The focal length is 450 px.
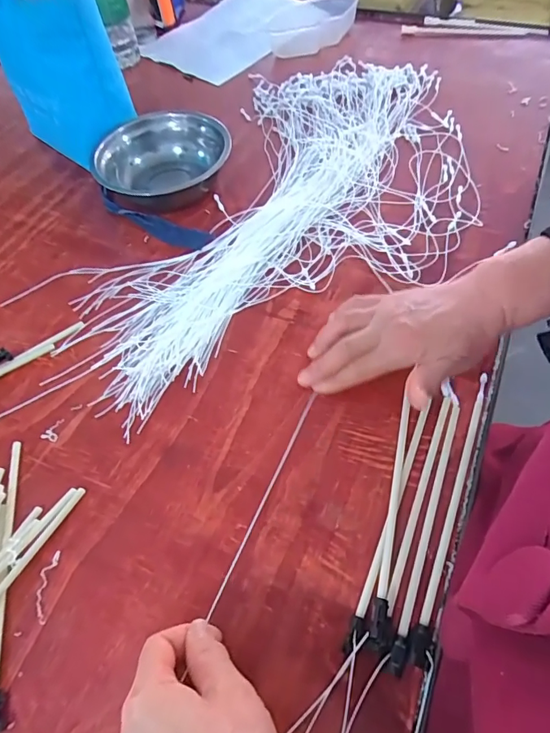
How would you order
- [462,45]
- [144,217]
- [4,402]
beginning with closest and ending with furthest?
[4,402], [144,217], [462,45]

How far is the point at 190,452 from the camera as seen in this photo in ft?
1.234

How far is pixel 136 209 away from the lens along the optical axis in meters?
0.531

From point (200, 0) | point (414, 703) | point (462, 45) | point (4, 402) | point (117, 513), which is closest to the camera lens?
point (414, 703)

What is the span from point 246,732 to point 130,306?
36.6cm

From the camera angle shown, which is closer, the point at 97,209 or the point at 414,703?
the point at 414,703

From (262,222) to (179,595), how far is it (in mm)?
366

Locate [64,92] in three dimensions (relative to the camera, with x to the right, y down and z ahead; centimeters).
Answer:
(-24.5, -31.9, 52.6)

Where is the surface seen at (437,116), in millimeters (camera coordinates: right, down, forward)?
(216, -331, 598)

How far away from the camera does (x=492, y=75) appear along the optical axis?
0.659 metres

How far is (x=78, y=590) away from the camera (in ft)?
1.051

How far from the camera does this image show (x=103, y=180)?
1.680ft

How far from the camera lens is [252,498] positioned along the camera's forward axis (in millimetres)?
350

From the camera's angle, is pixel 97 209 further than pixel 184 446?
Yes

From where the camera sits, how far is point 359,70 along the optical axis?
2.239ft

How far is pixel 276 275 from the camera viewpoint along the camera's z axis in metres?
0.464

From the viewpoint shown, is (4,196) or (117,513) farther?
(4,196)

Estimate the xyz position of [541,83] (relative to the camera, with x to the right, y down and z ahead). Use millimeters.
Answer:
(374, -397, 633)

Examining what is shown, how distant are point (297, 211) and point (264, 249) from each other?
63mm

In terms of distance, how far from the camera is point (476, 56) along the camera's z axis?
70.3 cm

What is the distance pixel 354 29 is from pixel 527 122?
1.226ft

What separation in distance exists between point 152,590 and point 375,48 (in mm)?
829

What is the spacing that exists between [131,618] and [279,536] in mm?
115
